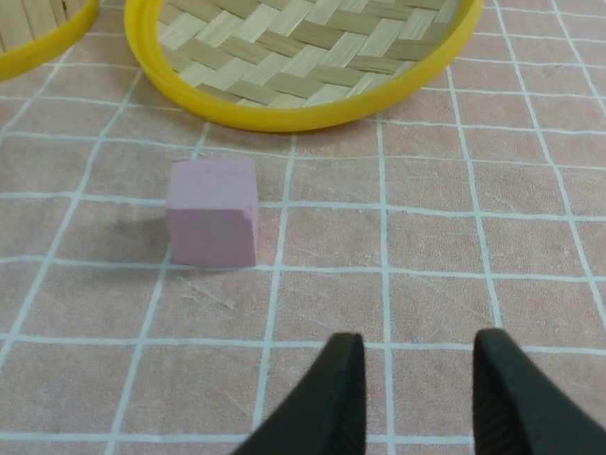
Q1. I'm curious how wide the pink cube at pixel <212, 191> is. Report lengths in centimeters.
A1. I'd estimate 3.6 cm.

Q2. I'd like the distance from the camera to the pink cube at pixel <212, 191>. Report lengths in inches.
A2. Depth: 10.4 in.

